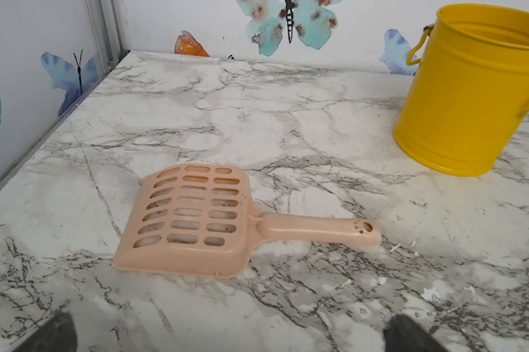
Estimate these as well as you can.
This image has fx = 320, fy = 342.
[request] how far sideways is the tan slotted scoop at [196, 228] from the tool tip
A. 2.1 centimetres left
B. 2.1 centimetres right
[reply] A
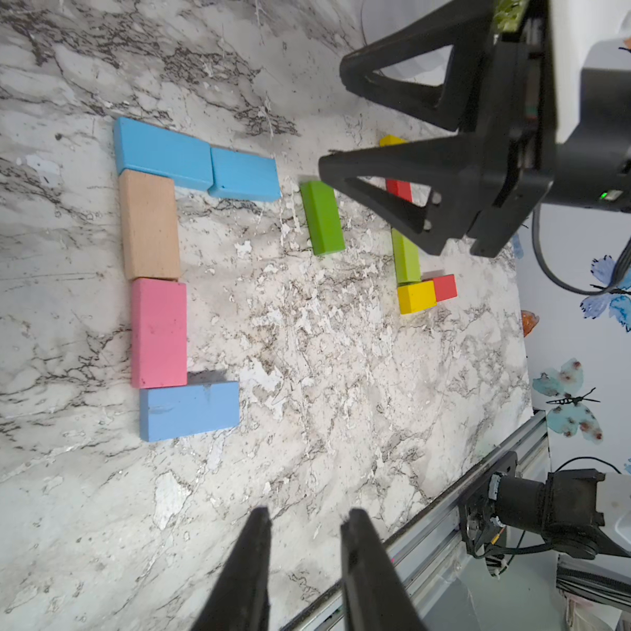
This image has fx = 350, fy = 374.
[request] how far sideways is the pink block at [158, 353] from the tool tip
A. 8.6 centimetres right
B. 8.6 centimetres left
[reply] B
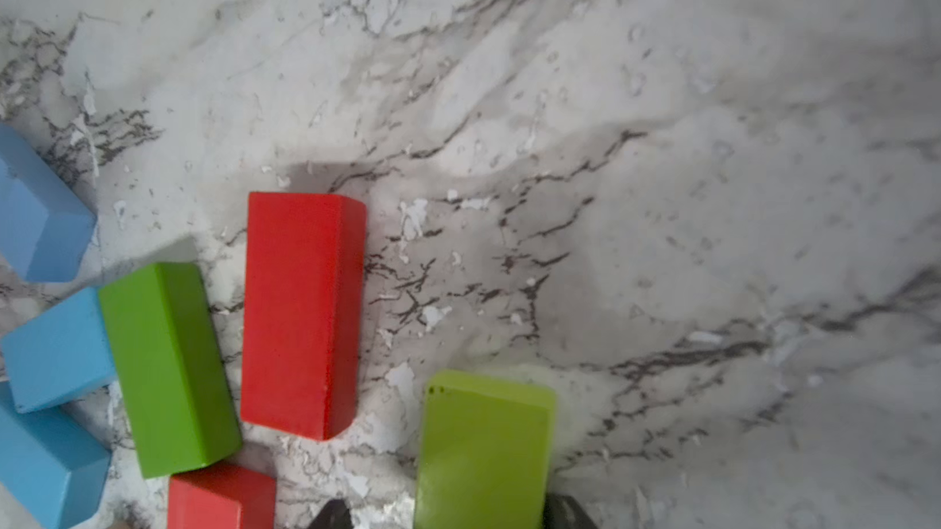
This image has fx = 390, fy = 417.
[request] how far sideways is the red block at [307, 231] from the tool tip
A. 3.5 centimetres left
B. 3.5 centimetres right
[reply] A
